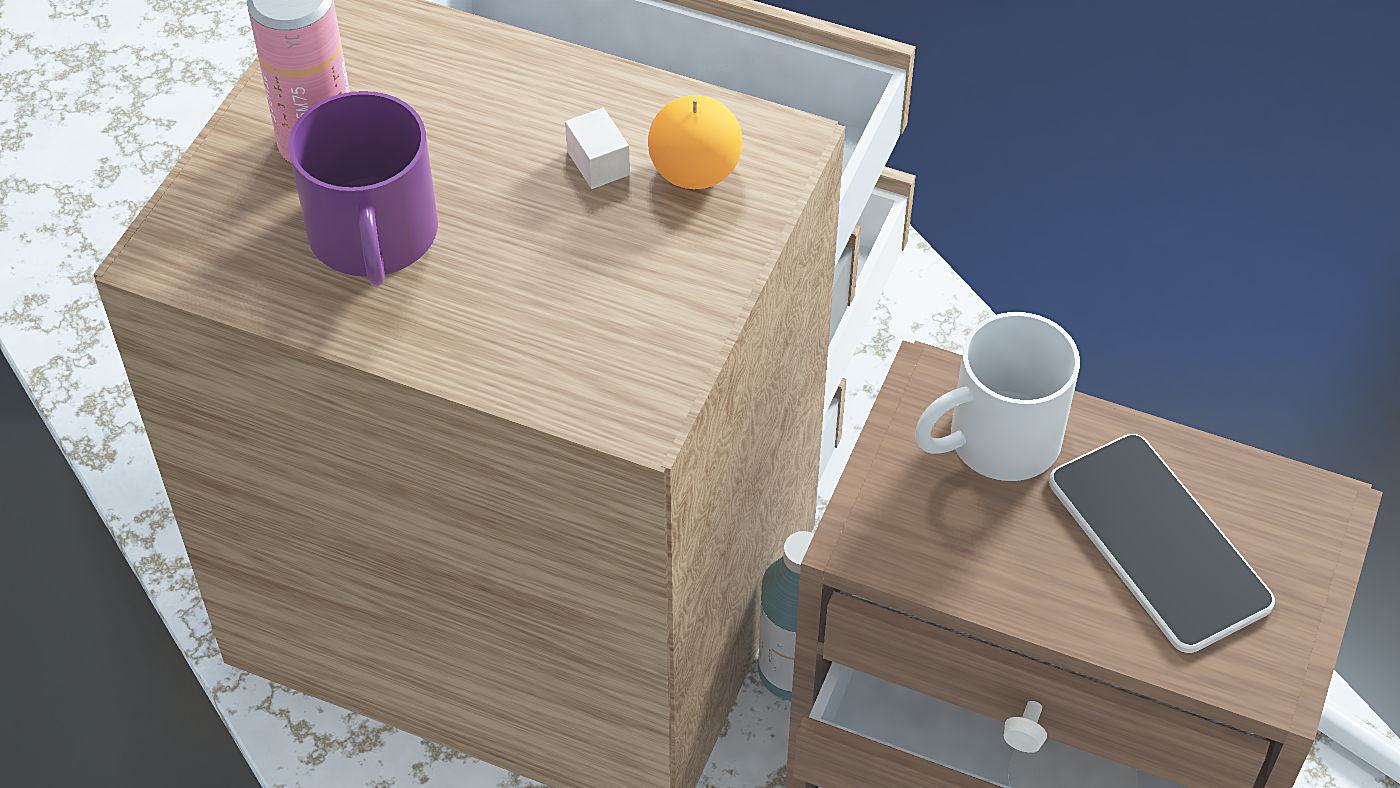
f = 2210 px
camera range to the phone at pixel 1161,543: 1.42 m
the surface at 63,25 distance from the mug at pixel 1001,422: 1.24 m
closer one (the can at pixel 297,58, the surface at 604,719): the can at pixel 297,58
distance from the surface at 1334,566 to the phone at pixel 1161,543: 0.11 m
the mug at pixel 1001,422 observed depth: 1.41 m
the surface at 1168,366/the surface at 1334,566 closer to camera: the surface at 1334,566
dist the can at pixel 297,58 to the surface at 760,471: 0.44 m
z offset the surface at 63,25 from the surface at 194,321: 0.84 m
